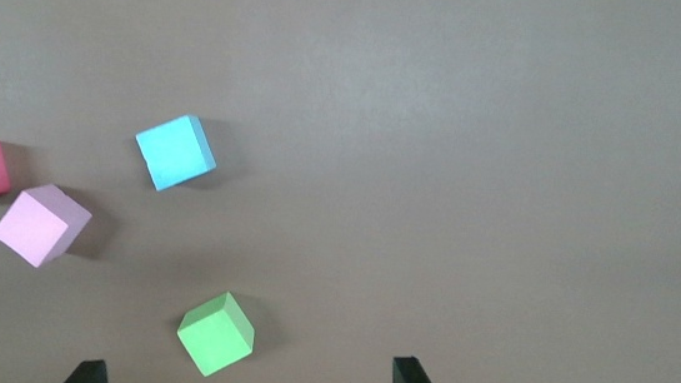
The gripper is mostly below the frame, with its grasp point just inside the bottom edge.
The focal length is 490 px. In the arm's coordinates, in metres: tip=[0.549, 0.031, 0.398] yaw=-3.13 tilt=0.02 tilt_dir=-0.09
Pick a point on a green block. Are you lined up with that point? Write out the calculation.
Green block: at (215, 331)
Spot straight below the gripper: (280, 200)
Error right in the image ≈ -0.070 m
Error up in the image ≈ -0.132 m
Image right, in the arm's axes = (cos(yaw), sin(yaw)) = (cos(-3.13), sin(-3.13)) = (-1.000, -0.012)
Image up, in the arm's axes = (-sin(yaw), cos(yaw)) = (0.012, -1.000)
Move = error right · image right + error up · image up = -0.070 · (-1.000, -0.012) + (-0.132) · (0.012, -1.000) = (0.068, 0.133) m
Goal = tip + move = (0.549, 0.031) + (0.068, 0.133) = (0.617, 0.164) m
Length of the move = √(0.068² + 0.133²) = 0.149 m
Lined up (within 0.02 m)? 0.149 ≥ 0.02, so no
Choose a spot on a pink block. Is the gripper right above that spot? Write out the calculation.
Pink block: at (44, 220)
Spot straight below the gripper: (280, 200)
Error right in the image ≈ -0.244 m
Error up in the image ≈ -0.009 m
Image right, in the arm's axes = (cos(yaw), sin(yaw)) = (cos(-3.13), sin(-3.13)) = (-1.000, -0.012)
Image up, in the arm's axes = (-sin(yaw), cos(yaw)) = (0.012, -1.000)
Move = error right · image right + error up · image up = -0.244 · (-1.000, -0.012) + (-0.009) · (0.012, -1.000) = (0.244, 0.012) m
Goal = tip + move = (0.549, 0.031) + (0.244, 0.012) = (0.793, 0.043) m
Length of the move = √(0.244² + 0.012²) = 0.244 m
Lined up (within 0.02 m)? 0.244 ≥ 0.02, so no
